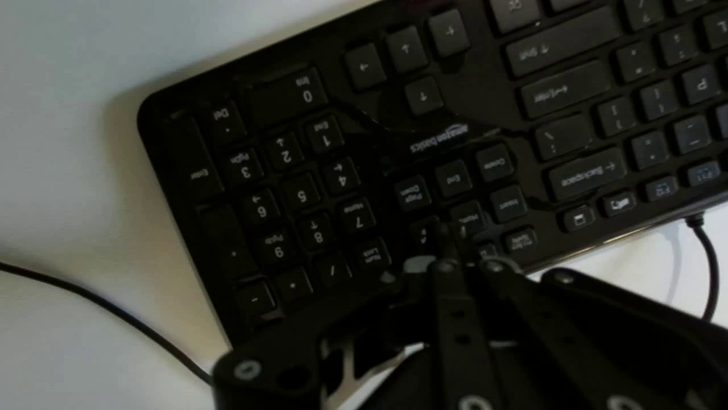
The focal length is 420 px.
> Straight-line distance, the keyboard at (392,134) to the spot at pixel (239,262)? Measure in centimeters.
9.0 cm
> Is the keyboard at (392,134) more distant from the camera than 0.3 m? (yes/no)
No
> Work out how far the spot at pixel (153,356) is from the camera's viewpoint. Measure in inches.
8.6 in
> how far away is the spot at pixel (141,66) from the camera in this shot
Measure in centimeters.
18.8 cm
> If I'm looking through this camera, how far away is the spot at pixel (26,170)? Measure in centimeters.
19.5 cm
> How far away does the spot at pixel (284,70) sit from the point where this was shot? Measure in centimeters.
18.0 cm
